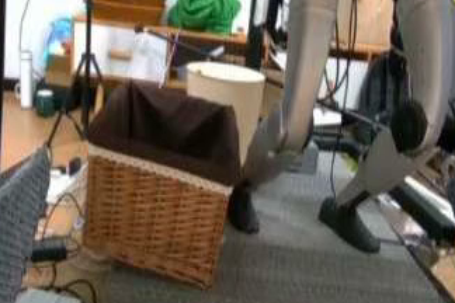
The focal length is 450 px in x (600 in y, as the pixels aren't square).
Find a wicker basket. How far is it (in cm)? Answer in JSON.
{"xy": [155, 218], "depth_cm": 96.4}
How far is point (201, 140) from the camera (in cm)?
132.3
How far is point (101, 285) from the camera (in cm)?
115.8
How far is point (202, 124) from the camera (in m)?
1.313
